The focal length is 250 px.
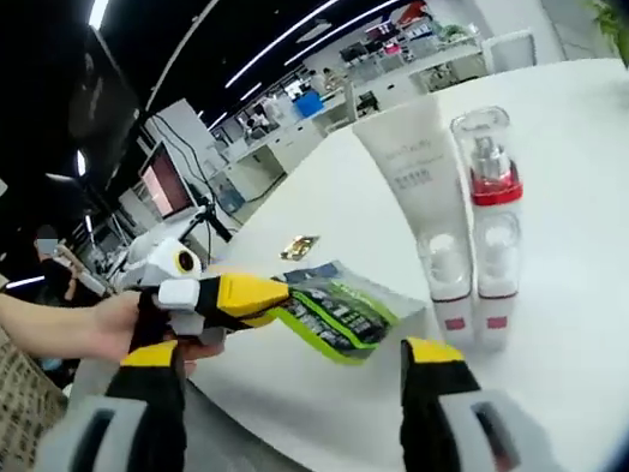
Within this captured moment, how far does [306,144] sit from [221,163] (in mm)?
1897

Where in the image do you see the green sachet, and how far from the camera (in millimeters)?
(335, 318), 152 millimeters

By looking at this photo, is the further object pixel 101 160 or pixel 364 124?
pixel 101 160

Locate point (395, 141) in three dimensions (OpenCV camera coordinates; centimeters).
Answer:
(5.2, -5.9, 14.5)

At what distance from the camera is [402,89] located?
1901 mm

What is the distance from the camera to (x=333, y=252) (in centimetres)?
40.3

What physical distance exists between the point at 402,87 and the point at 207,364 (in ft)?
7.854

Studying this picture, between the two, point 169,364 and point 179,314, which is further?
point 179,314

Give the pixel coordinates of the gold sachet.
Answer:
[299,246]

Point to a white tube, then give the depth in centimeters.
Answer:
[419,192], 15.8 centimeters

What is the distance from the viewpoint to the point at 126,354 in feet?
0.559

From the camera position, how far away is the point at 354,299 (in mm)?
169

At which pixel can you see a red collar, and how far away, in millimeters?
(497, 193), 120 millimeters

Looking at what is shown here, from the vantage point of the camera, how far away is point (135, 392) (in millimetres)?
56

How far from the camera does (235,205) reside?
4067mm

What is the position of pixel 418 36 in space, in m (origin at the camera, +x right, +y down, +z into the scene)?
(2.027, -3.619, 3.265)

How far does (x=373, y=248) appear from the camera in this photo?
0.355 m

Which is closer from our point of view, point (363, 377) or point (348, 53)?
point (363, 377)

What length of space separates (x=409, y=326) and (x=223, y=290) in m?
0.177

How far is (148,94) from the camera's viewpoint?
9.952 feet

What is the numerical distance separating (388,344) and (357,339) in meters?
0.105
